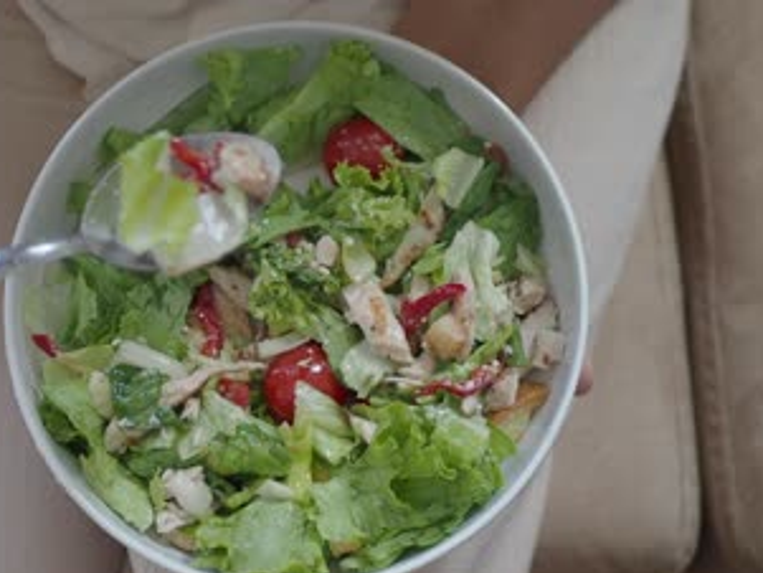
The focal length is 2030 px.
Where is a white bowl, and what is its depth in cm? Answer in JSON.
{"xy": [148, 110], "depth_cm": 72.4}
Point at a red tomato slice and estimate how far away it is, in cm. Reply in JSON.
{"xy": [300, 371], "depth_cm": 70.0}
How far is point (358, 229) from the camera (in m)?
0.71
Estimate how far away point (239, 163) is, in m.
0.68
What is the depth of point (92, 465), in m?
0.70
